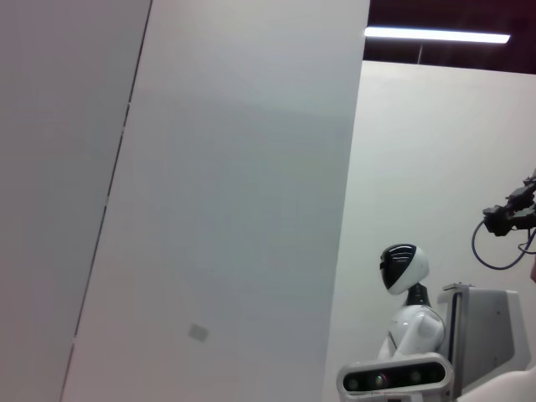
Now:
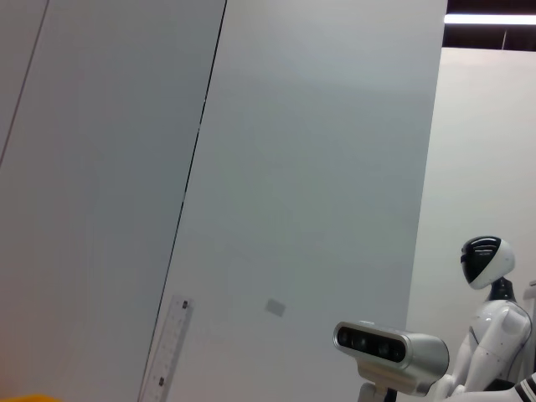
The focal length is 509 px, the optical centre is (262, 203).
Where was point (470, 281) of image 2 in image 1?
[388, 287]
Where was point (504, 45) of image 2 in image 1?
[420, 59]
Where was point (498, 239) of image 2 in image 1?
[414, 247]
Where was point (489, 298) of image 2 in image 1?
[406, 303]
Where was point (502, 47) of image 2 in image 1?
[418, 61]
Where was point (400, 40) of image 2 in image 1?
[321, 65]
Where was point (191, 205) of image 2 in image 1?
[110, 227]
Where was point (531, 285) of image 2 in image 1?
[444, 289]
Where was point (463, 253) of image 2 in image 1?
[382, 260]
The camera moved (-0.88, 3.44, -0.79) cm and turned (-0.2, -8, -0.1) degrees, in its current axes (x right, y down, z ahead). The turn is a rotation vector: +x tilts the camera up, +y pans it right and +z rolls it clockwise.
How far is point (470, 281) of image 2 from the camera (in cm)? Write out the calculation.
Same point in image 1: (388, 287)
Lens distortion: small
Corrected for the turn = (388, 287) rotated by (0.2, 8, 0.1) degrees = (466, 289)
Shift in y = 289 - 281 = 8 px, too small to triangulate
Depth ~ 196.5 cm
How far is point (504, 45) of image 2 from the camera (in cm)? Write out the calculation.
Same point in image 1: (420, 59)
Lens distortion: small
Corrected for the turn = (420, 59) rotated by (0.2, 8, 0.1) degrees = (502, 49)
Shift in y = 49 - 45 = 4 px, too small to triangulate
Depth ~ 376.3 cm
